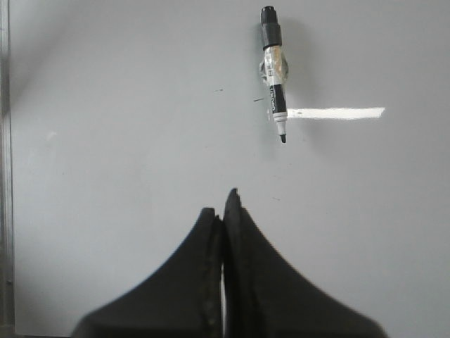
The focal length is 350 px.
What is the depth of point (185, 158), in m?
0.380
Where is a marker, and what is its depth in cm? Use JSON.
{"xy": [275, 66], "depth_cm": 34.6}
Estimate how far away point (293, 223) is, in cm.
38.0
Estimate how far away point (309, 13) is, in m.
0.367
